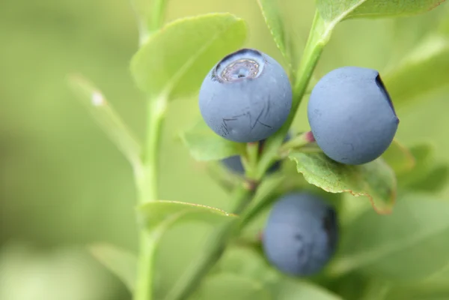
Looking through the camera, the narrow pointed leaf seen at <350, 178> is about 6.7 cm away.
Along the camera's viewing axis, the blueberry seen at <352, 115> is 6.1 cm out.
